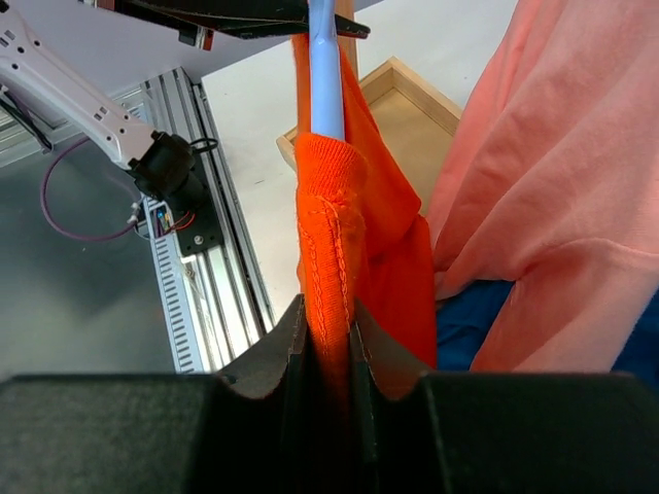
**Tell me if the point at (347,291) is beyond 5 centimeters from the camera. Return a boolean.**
true

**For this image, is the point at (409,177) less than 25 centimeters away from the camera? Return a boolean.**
false

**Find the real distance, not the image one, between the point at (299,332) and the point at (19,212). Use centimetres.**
84.6

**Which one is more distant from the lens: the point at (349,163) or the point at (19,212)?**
point at (19,212)

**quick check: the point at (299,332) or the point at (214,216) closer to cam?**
point at (299,332)

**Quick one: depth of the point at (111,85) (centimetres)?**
76.9

